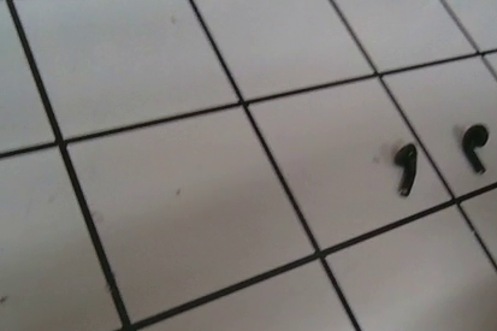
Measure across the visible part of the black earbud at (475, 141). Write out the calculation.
True span ≈ 3.0 cm
Endpoints: (475, 124), (475, 170)
Apparent span = 170 - 124 = 46 px
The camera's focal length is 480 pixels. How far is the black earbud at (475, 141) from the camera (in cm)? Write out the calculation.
Depth = focal length · true span / apparent span = 480 · 3.0 / 46 = 31.3 cm
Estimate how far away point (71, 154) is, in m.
0.233
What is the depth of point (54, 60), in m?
0.252
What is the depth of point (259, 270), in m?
0.237
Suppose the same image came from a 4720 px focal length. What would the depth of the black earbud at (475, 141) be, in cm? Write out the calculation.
Depth = focal length · true span / apparent span = 4720 · 3.0 / 46 = 307.8 cm
